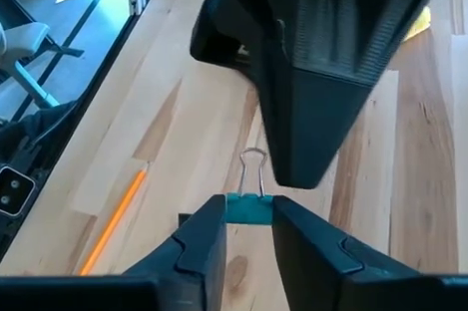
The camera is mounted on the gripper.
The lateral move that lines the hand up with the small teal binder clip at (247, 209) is 0.002 meters to the left.
